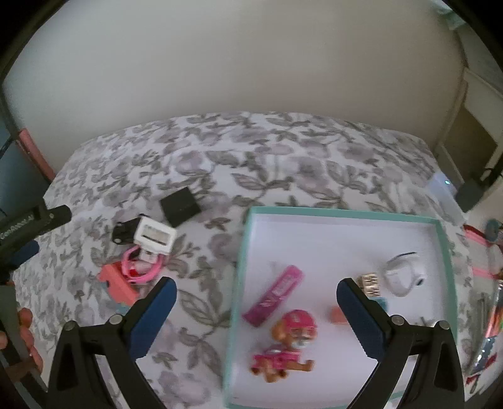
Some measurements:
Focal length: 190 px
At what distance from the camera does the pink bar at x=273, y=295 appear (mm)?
193 mm.
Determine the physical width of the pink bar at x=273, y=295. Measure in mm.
21 mm.
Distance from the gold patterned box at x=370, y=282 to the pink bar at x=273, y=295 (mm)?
110 mm.
